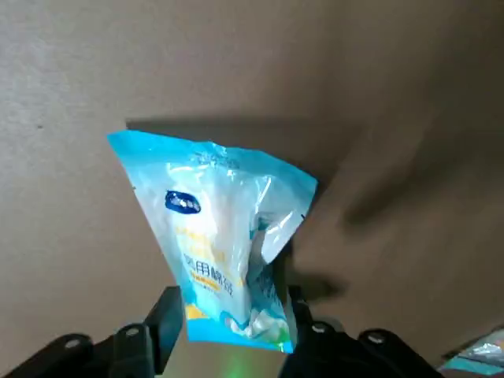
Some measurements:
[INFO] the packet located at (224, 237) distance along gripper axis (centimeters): 0.9
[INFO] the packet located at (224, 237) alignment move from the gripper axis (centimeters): left by 0.7 / up by 2.9
